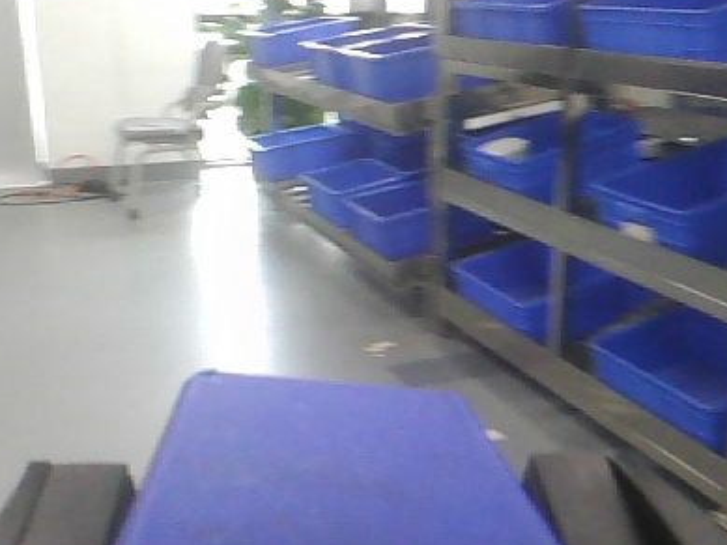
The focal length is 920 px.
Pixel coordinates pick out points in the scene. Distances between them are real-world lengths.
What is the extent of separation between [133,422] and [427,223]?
118.0 cm

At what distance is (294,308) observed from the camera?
3.213 meters

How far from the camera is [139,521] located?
0.083 metres

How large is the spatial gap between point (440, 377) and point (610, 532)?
2582mm

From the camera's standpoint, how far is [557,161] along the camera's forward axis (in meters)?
2.402

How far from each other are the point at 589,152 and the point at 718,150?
0.293m

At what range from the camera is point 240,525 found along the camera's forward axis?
0.083 metres

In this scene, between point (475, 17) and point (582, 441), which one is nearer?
point (582, 441)

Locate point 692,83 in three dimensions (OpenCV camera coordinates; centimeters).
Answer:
(64.4, -37.3, 183.8)

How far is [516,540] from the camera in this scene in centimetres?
8.4

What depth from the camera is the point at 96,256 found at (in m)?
3.787

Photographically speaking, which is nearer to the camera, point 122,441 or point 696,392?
point 696,392

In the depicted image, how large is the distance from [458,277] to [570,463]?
2.726 meters

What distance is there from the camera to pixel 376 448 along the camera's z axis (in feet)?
0.333

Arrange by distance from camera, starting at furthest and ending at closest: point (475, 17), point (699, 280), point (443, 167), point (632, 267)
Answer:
1. point (443, 167)
2. point (475, 17)
3. point (632, 267)
4. point (699, 280)

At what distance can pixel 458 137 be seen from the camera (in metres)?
2.787

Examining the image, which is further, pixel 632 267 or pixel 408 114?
pixel 408 114

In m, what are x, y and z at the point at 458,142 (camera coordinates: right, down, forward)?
(0.286, -0.393, 2.782)

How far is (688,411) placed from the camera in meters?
1.954

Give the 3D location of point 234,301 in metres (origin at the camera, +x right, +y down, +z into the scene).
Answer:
(-0.465, 0.104, 3.272)

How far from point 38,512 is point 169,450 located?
0.015 meters

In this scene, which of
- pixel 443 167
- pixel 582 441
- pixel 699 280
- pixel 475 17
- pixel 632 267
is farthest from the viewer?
pixel 443 167
